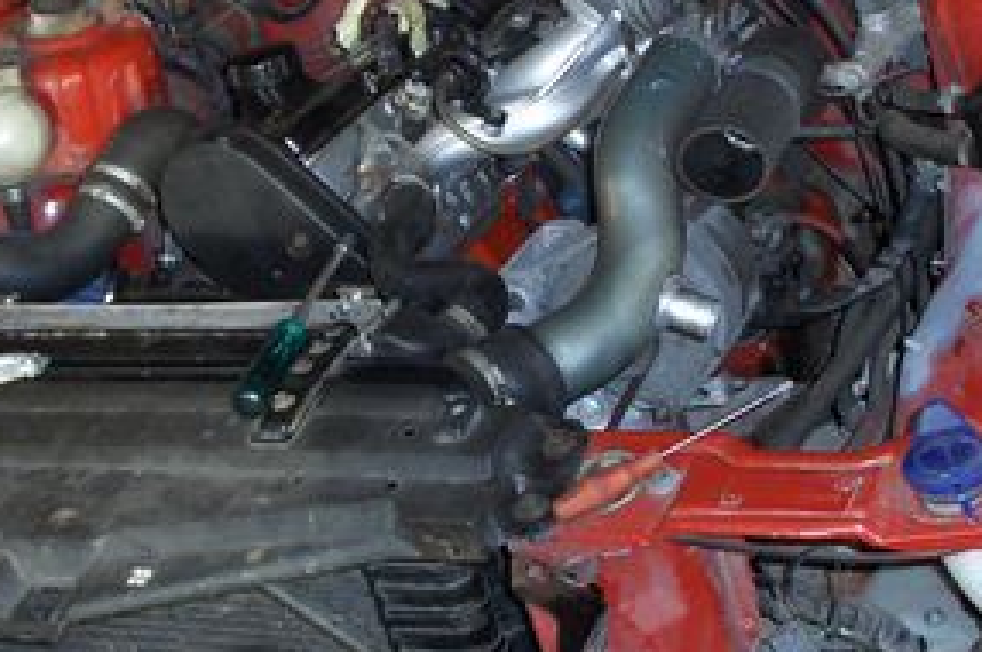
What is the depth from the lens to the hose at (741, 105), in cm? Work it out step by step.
Edges: (798, 31), (706, 200)
Physical size parallel to the image plane ≈ 16.9 cm
Apparent size = √((798 − 706)² + (200 − 31)²) = 192 px
Focal length ≈ 1780 px
Distance = focal length × physical size / apparent size = 1780 × 16.9 / 192 = 156.7 cm
